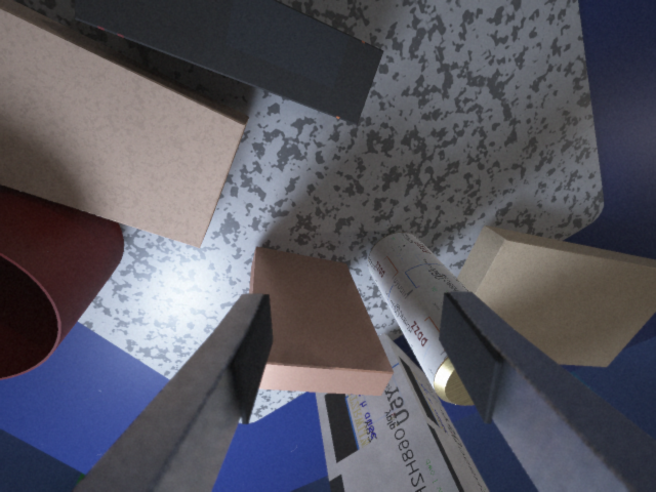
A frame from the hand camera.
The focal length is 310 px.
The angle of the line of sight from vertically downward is 30 deg.
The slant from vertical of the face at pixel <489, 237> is 0 deg.
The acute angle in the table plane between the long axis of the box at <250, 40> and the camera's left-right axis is 20 deg.
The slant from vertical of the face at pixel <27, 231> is 1 deg.
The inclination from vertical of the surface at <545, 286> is 90 deg.
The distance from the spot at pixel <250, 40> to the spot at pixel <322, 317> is 6.1 inches.
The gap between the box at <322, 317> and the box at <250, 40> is 4.5 inches.
